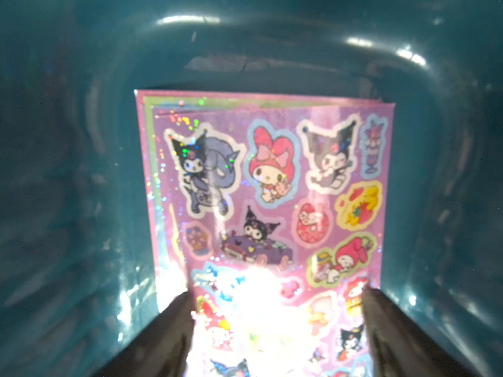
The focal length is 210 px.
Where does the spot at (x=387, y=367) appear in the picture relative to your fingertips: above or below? below
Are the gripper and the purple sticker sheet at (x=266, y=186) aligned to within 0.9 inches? nope
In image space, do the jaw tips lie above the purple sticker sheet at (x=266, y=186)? nope
